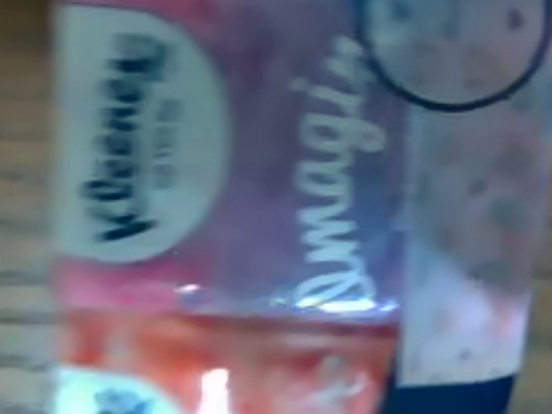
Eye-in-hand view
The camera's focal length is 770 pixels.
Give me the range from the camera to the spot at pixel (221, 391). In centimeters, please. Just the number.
11.8
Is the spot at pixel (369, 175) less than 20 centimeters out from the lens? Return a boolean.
true
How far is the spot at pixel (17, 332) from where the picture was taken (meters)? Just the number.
0.169
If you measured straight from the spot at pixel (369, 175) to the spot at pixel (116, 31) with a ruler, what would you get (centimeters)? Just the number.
4.2
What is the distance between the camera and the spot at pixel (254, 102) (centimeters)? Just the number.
10.8
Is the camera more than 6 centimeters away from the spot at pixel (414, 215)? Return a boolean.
true
